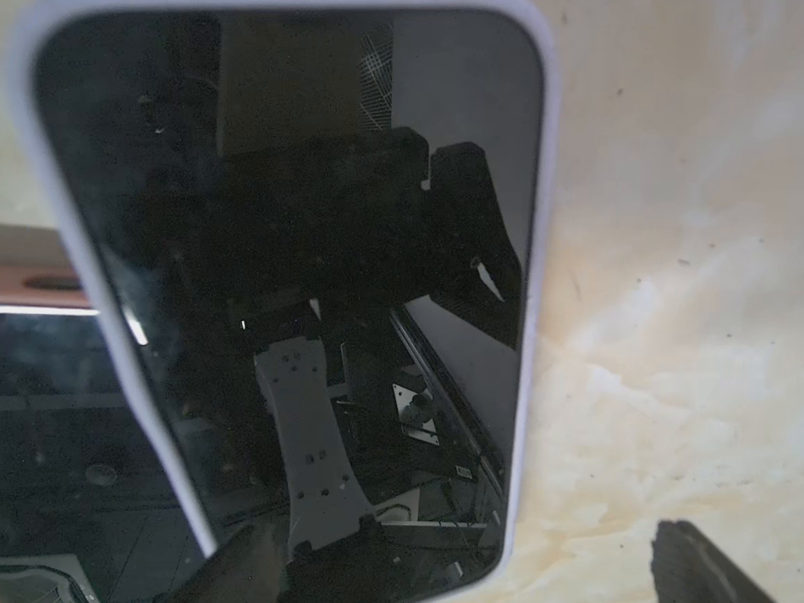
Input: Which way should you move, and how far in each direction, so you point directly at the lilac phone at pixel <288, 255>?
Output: left 3.5 cm, up 4.9 cm
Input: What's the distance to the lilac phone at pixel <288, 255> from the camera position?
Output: ~8.9 cm
